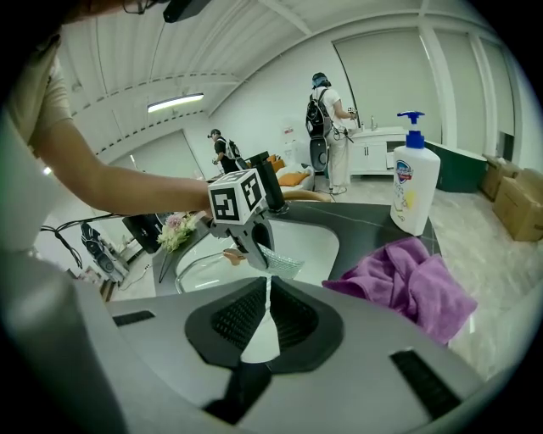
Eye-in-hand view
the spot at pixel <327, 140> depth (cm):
150
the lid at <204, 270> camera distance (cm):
32
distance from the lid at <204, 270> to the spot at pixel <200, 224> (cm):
29
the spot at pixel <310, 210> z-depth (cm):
35
